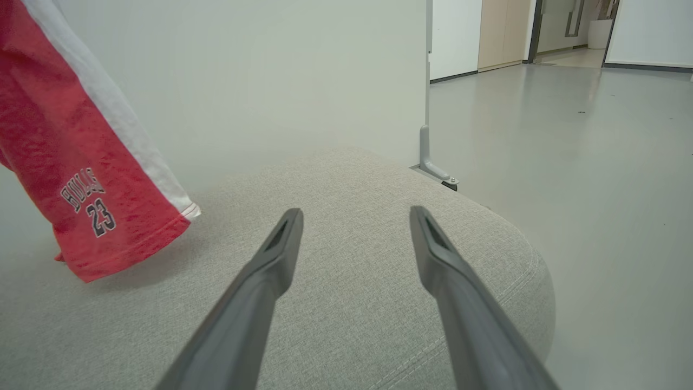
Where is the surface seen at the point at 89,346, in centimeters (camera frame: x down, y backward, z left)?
(13.3, -22.3, 22.5)

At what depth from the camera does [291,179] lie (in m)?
0.470

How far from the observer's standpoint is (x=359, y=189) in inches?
16.28

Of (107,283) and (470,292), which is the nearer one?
(470,292)

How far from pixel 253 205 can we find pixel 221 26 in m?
0.556

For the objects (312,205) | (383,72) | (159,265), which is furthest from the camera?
(383,72)

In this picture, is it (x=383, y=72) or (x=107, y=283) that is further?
(x=383, y=72)

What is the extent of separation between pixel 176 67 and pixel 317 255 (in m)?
0.665

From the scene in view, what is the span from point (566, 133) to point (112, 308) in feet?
6.376

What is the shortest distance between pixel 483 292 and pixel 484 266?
9.57 inches

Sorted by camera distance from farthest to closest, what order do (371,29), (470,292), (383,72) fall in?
1. (383,72)
2. (371,29)
3. (470,292)

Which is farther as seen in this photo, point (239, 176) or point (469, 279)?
point (239, 176)

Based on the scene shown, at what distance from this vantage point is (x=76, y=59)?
0.216 metres

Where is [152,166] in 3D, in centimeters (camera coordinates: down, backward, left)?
(-2.8, -26.1, 19.0)

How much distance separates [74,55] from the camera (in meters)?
0.215

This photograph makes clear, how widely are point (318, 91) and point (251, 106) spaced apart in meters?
0.212

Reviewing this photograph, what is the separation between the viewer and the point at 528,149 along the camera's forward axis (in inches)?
53.19

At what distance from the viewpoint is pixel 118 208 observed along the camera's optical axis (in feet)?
0.832

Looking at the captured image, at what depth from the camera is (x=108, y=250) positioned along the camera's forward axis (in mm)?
257

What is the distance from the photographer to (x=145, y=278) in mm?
286

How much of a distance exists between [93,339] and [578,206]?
125.6 centimetres

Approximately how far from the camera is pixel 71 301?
0.265 meters

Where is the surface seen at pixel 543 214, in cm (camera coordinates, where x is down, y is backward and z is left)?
(7.0, -90.7, -67.9)
